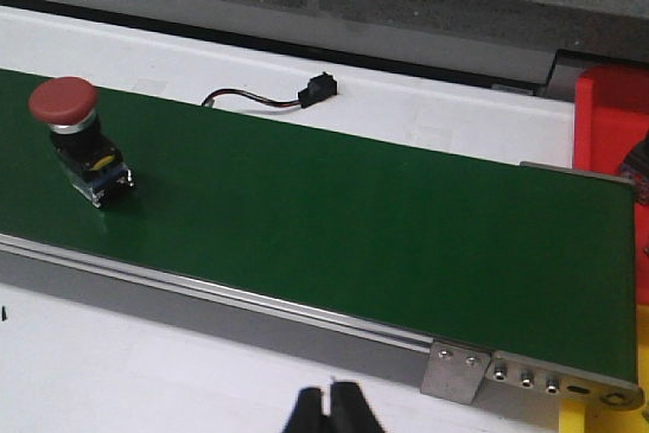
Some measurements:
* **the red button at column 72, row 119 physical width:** 4 cm
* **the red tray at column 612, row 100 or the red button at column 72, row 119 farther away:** The red tray
